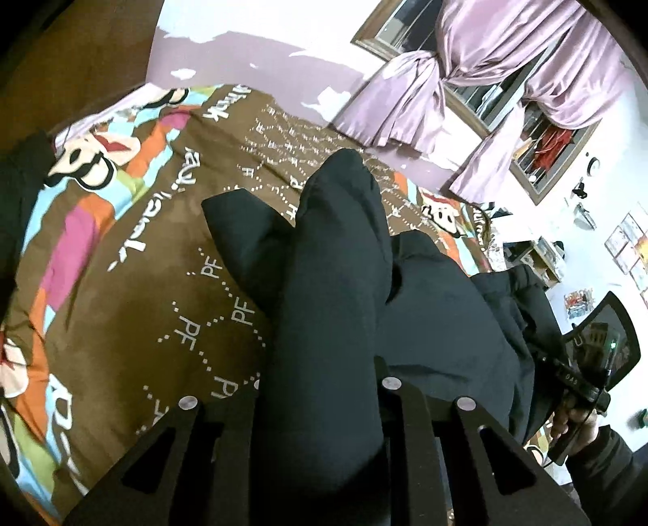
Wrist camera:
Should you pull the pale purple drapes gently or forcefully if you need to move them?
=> Gently
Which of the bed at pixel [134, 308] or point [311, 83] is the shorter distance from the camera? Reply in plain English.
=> The bed at pixel [134, 308] sits closer.
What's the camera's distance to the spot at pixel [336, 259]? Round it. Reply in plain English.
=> Close to 11 centimeters.
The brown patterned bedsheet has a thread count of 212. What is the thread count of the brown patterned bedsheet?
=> 212 thread count
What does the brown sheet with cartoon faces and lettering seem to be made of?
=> Woven fabric
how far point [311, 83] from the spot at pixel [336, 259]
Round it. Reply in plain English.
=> I'd say 111 centimeters.
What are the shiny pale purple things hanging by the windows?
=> They are curtains.
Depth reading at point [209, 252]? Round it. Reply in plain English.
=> Close to 31 centimeters.
